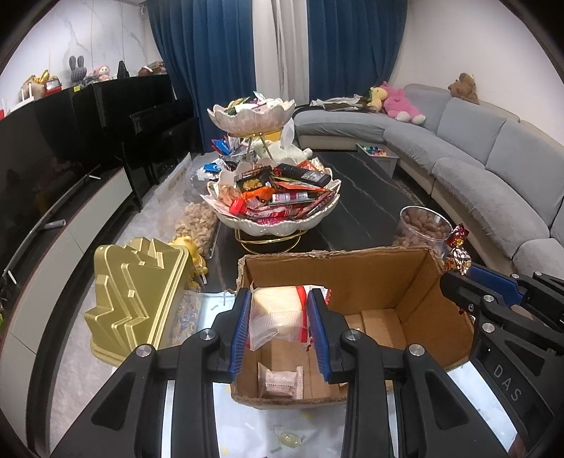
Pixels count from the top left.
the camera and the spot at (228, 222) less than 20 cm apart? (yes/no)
No
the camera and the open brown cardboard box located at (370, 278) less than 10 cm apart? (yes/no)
No
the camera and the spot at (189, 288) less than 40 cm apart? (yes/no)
Yes
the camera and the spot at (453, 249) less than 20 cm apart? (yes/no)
Yes
